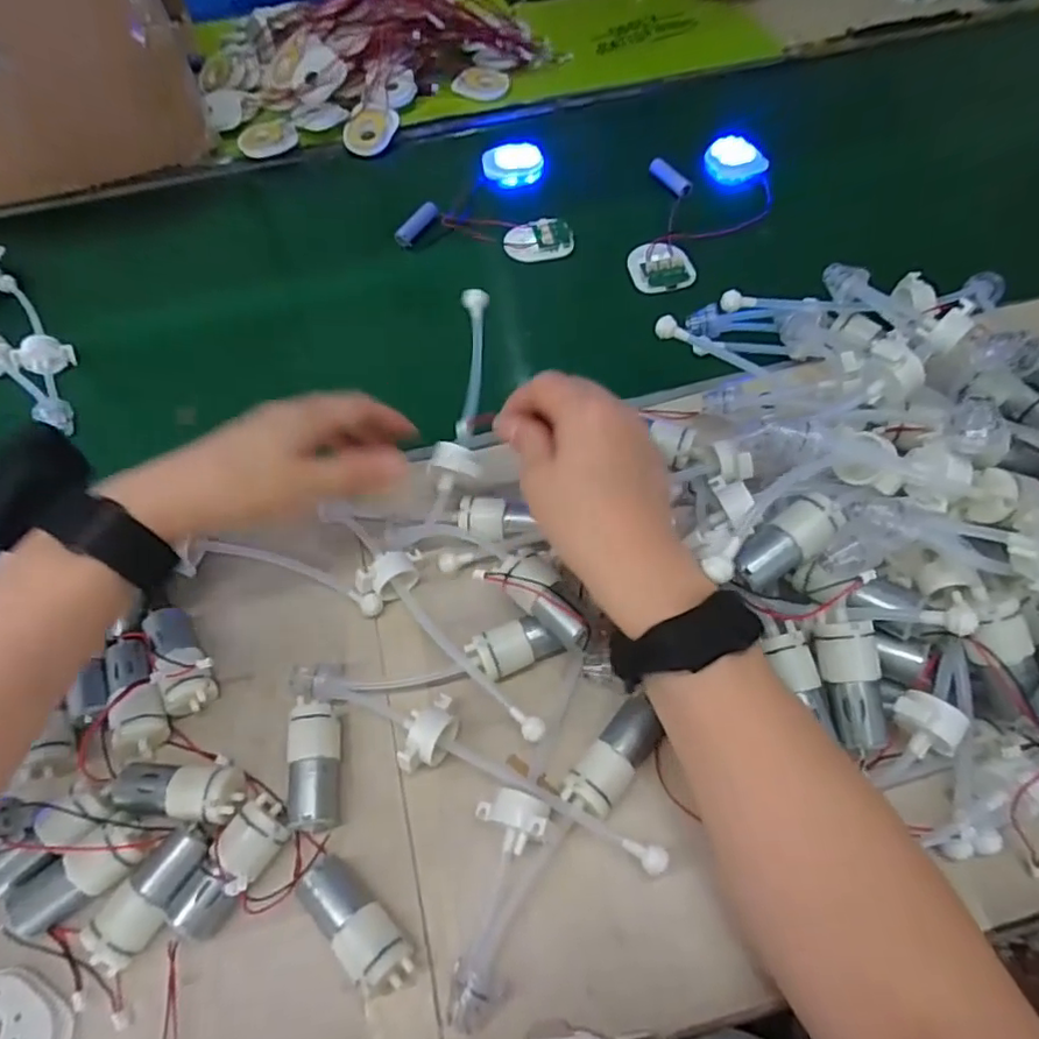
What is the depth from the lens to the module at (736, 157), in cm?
63.6
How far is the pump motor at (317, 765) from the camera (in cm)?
34.6
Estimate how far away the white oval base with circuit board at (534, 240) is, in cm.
58.2
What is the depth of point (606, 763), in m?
0.326
